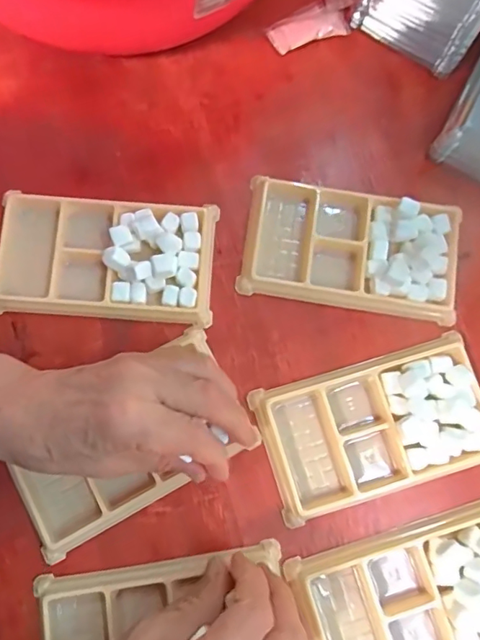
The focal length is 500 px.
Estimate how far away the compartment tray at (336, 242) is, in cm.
31.2
